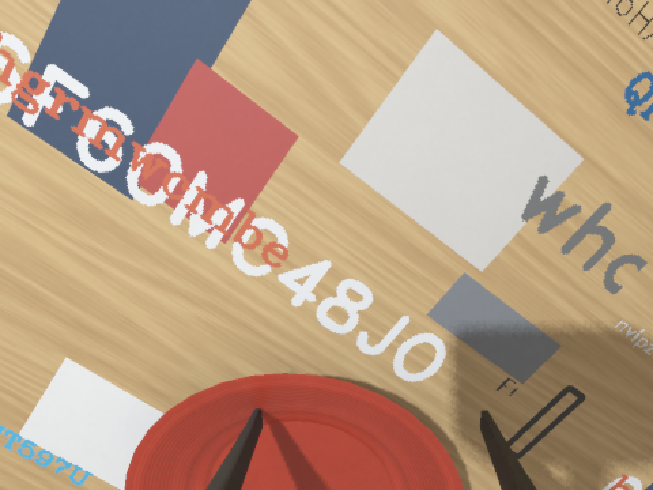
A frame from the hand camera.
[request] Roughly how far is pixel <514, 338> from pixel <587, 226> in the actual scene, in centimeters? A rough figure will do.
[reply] 5
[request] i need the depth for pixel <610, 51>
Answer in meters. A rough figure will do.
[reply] 0.12
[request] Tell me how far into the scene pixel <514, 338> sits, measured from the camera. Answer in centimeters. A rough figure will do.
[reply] 16
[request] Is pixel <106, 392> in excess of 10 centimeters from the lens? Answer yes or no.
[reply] Yes
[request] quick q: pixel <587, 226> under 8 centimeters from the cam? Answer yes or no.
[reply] No
